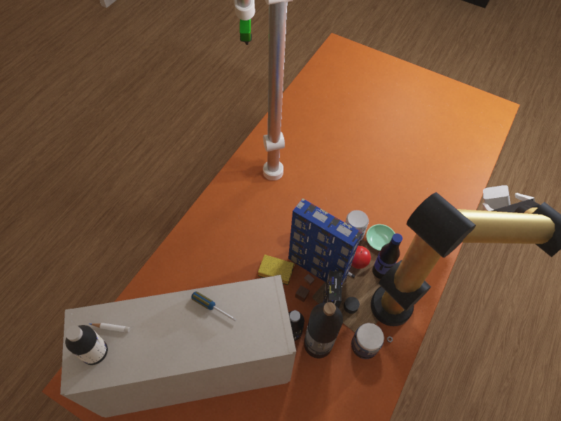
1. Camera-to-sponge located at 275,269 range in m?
About 1.53 meters.
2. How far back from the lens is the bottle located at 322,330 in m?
About 1.22 meters.
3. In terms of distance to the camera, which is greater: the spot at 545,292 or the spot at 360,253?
The spot at 545,292.
